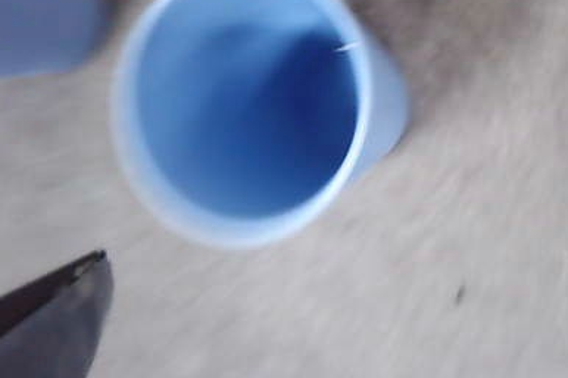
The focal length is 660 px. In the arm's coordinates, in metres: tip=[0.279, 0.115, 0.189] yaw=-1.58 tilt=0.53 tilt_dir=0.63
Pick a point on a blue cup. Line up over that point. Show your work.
Blue cup: at (258, 99)
Going straight down, the gripper lands at: (483, 231)
Offset right in the image ≈ -0.087 m
Offset up in the image ≈ 0.053 m
Image right, in the arm's axes = (cos(yaw), sin(yaw)) = (cos(-1.58), sin(-1.58)) = (-0.009, -1.000)
Image up, in the arm's axes = (-sin(yaw), cos(yaw)) = (1.000, -0.009)
Move = offset right × image right + offset up × image up = -0.087 × (-0.009, -1.000) + 0.053 × (1.000, -0.009) = (0.054, 0.087) m
New position = tip + move = (0.279, 0.115) + (0.054, 0.087) = (0.333, 0.202) m
Distance to move = √(0.054² + 0.087²) = 0.102 m
Lined up before the move (within 0.02 m)? 0.102 ≥ 0.02, so no
